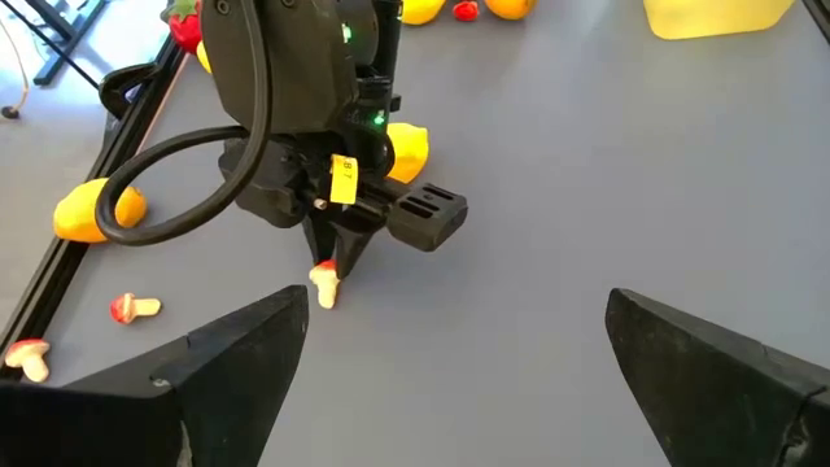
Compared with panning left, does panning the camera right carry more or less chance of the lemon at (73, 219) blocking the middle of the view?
less
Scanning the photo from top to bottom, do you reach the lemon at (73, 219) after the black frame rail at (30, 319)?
no
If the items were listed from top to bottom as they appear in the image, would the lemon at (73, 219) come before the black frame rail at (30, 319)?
yes
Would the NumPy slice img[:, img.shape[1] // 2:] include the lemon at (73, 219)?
no
